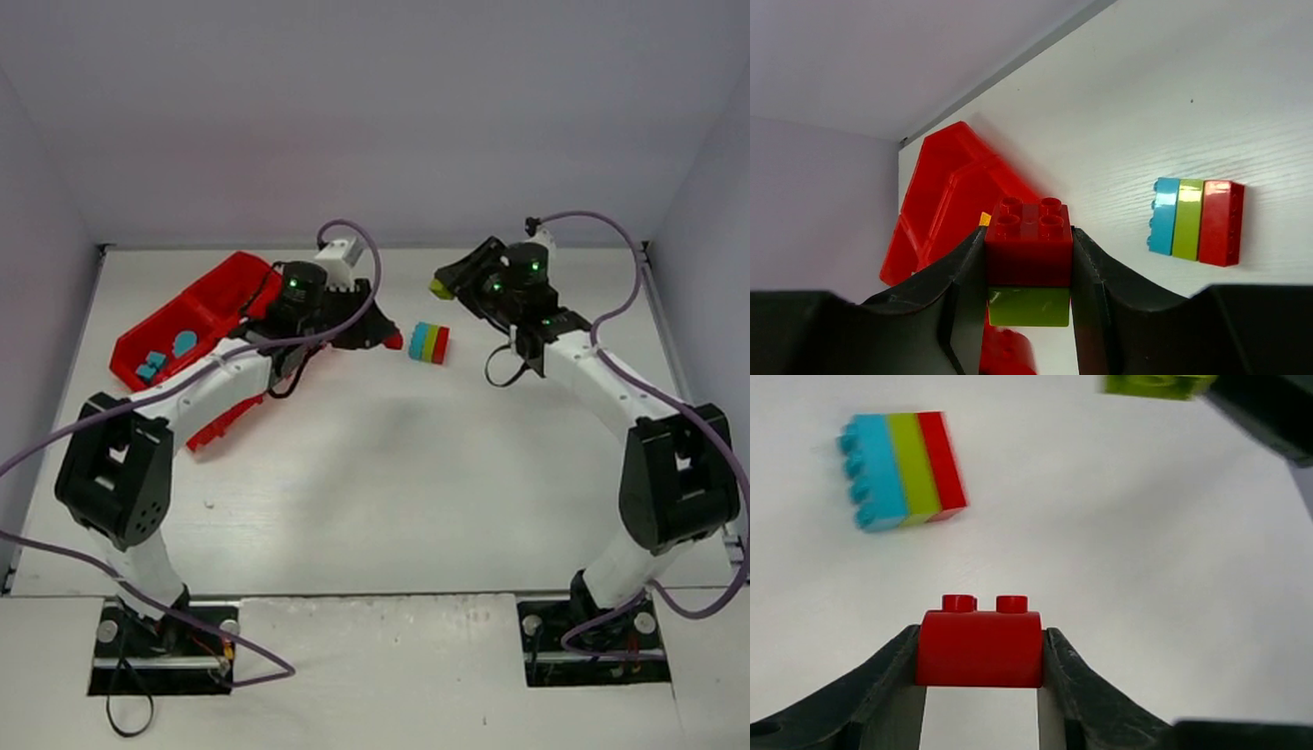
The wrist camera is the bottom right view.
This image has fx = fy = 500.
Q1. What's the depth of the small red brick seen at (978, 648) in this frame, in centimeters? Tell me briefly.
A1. The small red brick seen at (978, 648) appears at a camera distance of 13.0 cm.

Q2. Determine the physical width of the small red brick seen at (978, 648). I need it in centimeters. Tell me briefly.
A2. In reality, the small red brick seen at (978, 648) is 2.0 cm wide.

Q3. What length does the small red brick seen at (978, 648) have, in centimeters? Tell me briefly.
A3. Measured along its longest side, the small red brick seen at (978, 648) is about 3.2 cm.

